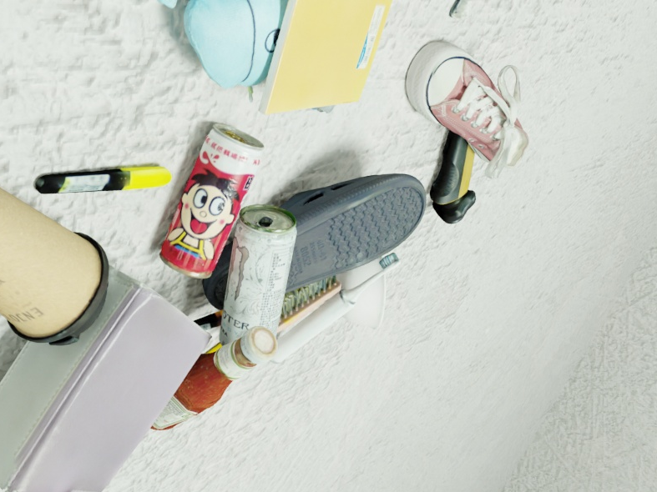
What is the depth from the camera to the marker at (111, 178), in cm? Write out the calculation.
Opposite edges: (34, 184), (170, 174)
Real span parallel to the image plane ≈ 11.0 cm
Apparent span = sqrt((170 - 34)^2 + (184 - 174)^2) = 136 px
Focal length ≈ 770 px
Depth = focal length * real span / apparent span = 770 * 11.0 / 136 = 62.3 cm
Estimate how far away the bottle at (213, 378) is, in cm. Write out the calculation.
Opposite edges: (151, 428), (271, 331)
Real span parallel to the image plane ≈ 15.3 cm
Apparent span = sqrt((271 - 151)^2 + (428 - 331)^2) = 154 px
Depth = focal length * real span / apparent span = 770 * 15.3 / 154 = 76.5 cm
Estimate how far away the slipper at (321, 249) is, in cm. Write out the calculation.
Opposite edges: (203, 280), (425, 202)
Real span parallel to the image plane ≈ 25.5 cm
Apparent span = sqrt((425 - 203)^2 + (280 - 202)^2) = 235 px
Depth = focal length * real span / apparent span = 770 * 25.5 / 235 = 83.6 cm
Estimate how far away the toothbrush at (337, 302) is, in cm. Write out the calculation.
Opposite edges: (272, 360), (397, 256)
Real span parallel to the image plane ≈ 19.7 cm
Apparent span = sqrt((397 - 272)^2 + (360 - 256)^2) = 163 px
Depth = focal length * real span / apparent span = 770 * 19.7 / 163 = 93.1 cm
